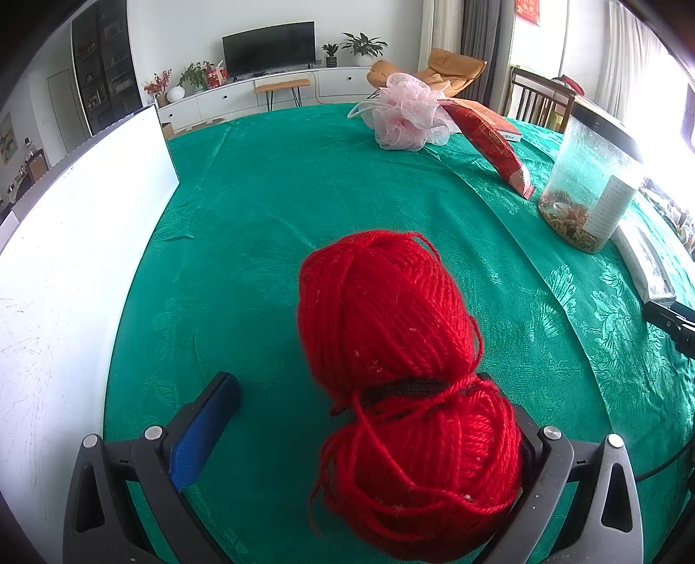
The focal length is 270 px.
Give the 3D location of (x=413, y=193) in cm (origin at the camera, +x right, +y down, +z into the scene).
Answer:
(5.3, -8.8, 20.9)

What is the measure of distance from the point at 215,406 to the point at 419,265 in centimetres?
9.3

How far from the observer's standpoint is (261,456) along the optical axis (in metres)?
0.101

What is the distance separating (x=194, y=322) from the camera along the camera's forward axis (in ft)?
0.464

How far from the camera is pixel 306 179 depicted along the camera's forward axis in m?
0.222

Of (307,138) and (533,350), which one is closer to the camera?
(533,350)

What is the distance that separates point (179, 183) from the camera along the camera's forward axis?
240mm

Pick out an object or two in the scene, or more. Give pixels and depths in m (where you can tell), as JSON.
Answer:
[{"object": "pink mesh bath pouf", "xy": [408, 113]}, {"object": "red packet", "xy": [491, 143], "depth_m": 0.217}, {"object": "white board", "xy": [78, 260]}, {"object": "red yarn skein", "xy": [391, 347], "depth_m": 0.075}]

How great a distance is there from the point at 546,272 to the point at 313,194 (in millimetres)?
196

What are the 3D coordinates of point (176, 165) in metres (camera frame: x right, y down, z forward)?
(-0.232, -0.180, 0.272)

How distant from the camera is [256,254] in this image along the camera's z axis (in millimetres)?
170

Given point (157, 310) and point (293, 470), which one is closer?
point (293, 470)

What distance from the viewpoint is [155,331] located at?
0.450ft

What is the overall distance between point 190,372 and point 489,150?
1.055 ft

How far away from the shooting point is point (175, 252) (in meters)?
0.176

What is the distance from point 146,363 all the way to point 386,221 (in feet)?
0.613

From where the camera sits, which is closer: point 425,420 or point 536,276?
point 425,420

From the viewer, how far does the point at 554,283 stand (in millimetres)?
160
